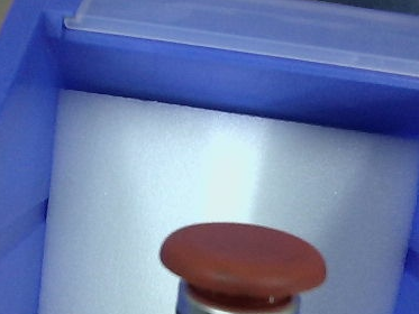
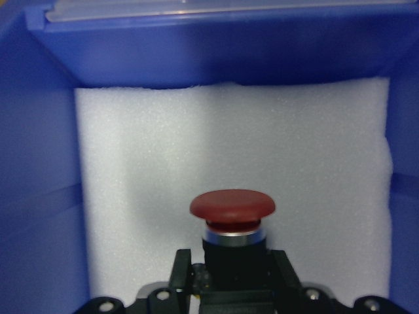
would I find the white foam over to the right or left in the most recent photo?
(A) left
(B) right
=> (B)
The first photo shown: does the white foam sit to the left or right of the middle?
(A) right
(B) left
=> (B)
